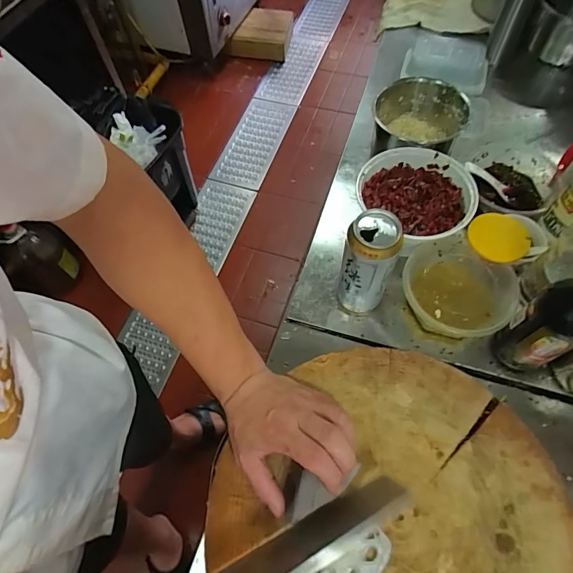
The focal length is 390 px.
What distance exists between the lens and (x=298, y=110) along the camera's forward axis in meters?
1.994

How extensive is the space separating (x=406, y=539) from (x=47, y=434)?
0.370m

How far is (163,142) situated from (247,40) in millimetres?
1176

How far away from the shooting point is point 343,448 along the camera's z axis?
35.3 centimetres

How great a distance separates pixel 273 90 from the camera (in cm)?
209.5

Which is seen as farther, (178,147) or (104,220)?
(178,147)

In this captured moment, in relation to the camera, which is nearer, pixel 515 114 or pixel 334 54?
pixel 515 114

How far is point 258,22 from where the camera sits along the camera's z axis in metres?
2.107

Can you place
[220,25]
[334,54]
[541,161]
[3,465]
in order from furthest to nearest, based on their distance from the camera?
[334,54] > [220,25] > [541,161] > [3,465]

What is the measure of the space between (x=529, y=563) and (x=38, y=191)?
1.737 feet

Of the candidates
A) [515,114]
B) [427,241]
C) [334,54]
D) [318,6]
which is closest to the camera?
[427,241]

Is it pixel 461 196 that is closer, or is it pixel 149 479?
pixel 461 196

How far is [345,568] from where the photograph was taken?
373mm

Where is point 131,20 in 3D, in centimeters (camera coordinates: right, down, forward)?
(-84.7, -145.3, 213.6)

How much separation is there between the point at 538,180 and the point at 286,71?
1.855 meters

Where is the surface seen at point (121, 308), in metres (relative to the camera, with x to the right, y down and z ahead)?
(-0.633, 0.083, 1.498)

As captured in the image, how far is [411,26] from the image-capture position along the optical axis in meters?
0.899

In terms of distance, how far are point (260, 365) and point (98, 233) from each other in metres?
0.216

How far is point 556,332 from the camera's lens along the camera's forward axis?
1.413 feet

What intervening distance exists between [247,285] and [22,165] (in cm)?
129.6

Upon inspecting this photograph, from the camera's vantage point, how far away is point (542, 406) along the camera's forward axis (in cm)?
50.6

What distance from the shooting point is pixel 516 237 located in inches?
22.45

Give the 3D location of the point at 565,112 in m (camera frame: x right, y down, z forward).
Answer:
(0.575, -0.359, 0.806)
